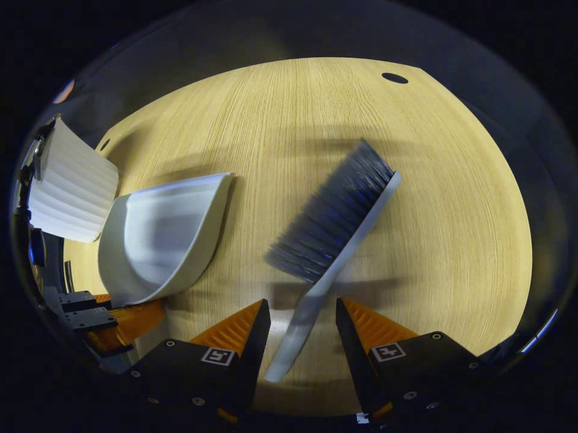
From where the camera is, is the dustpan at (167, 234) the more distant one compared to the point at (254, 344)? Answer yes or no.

Yes.

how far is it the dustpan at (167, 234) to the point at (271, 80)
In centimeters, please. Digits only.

32

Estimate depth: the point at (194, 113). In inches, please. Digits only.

10

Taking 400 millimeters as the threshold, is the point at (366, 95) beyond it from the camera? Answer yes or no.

No.

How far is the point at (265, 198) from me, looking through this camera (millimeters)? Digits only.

185

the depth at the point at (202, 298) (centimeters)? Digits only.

16

